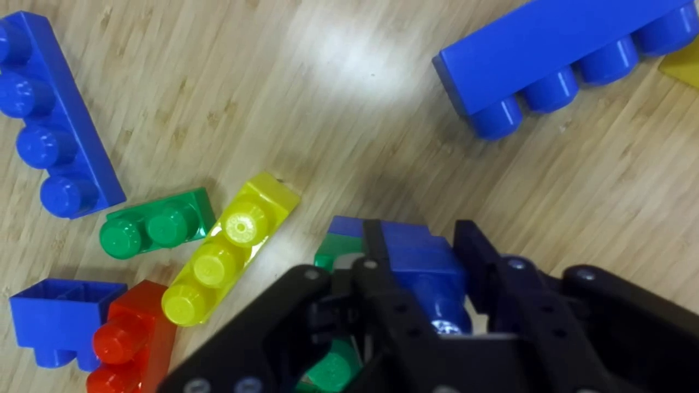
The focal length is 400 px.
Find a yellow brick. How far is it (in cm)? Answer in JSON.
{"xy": [265, 201], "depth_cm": 22.3}
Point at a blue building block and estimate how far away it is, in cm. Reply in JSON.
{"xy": [59, 307], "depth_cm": 26.0}
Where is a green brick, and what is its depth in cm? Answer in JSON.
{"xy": [154, 225], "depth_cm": 23.4}
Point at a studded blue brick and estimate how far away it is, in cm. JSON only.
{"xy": [513, 59], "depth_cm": 20.5}
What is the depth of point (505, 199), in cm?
25.4
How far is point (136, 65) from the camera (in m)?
0.25
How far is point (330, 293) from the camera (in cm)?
11.8
